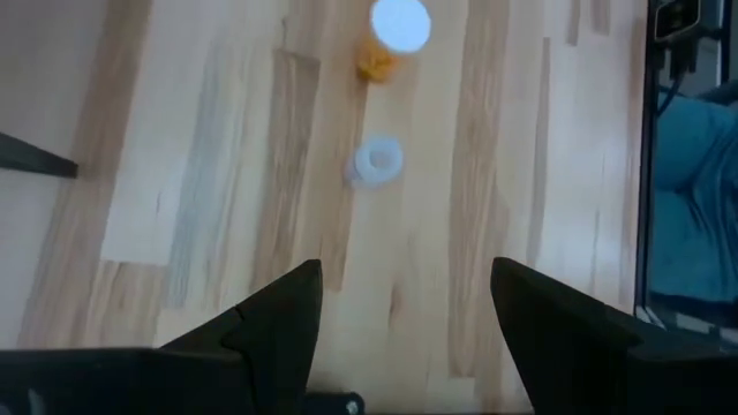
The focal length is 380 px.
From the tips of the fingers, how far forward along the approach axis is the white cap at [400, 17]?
20 centimeters
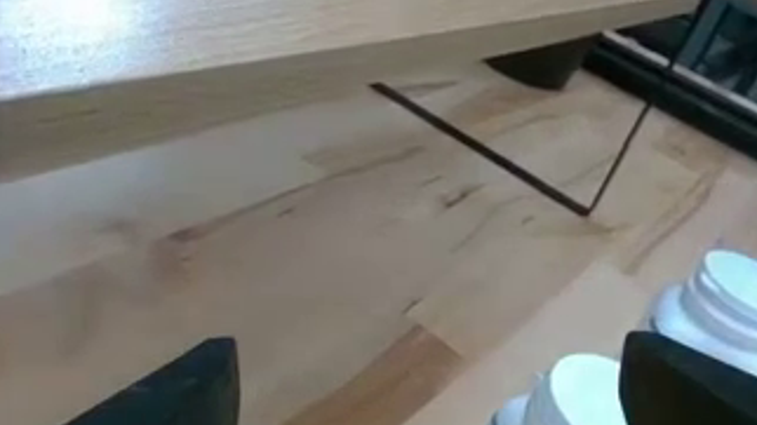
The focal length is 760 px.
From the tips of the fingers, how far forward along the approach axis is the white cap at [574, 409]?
7 centimeters
